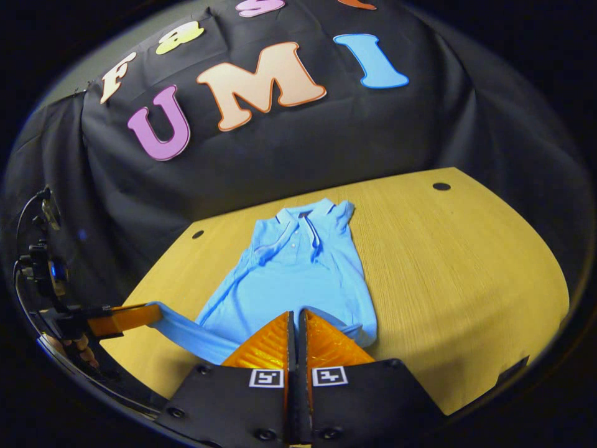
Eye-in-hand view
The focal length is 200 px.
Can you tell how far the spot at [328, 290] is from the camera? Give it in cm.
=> 30.8 cm
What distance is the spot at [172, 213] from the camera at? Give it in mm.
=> 702 mm
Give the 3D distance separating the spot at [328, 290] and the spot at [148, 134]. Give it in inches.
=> 30.9 in
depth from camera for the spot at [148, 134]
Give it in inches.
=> 19.2 in
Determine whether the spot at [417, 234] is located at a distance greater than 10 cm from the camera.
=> yes
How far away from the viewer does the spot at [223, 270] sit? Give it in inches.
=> 17.3 in
